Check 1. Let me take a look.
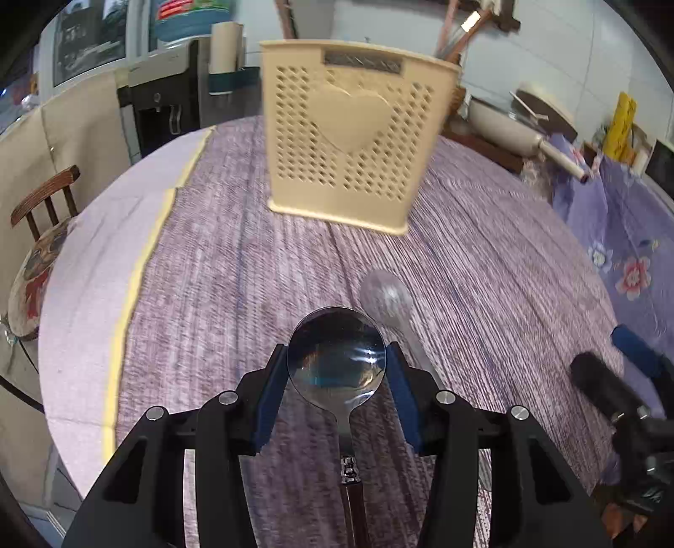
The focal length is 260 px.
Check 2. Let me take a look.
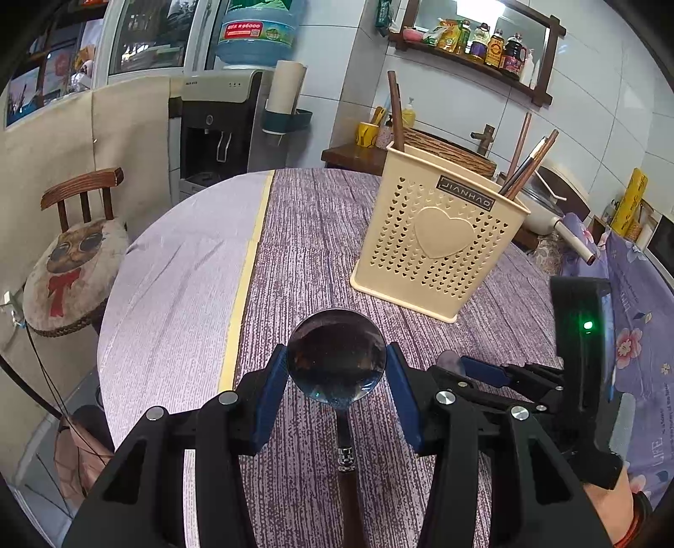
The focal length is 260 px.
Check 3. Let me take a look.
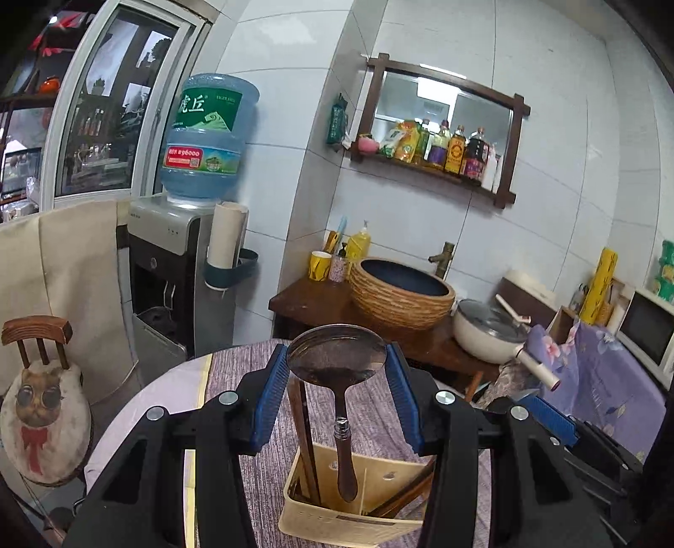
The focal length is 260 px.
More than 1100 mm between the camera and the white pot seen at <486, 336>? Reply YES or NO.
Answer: NO.
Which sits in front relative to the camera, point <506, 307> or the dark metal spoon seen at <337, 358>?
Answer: dark metal spoon seen at <337, 358>
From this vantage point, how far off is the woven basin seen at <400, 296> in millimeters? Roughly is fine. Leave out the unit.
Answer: 726
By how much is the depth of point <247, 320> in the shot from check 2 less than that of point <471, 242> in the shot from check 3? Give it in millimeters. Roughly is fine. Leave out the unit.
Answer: 801
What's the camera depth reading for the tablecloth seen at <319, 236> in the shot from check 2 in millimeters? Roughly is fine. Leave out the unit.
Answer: 349
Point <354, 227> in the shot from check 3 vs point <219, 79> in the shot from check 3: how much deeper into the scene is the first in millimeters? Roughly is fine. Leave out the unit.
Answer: 654
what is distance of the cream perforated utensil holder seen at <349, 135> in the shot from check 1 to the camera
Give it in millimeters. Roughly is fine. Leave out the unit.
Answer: 164
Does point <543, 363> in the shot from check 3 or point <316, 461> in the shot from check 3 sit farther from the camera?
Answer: point <543, 363> in the shot from check 3
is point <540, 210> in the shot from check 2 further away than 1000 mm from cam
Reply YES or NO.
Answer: NO.
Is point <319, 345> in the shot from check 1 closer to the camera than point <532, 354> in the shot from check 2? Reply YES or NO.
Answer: YES.
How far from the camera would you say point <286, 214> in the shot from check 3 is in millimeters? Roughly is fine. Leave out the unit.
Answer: 780
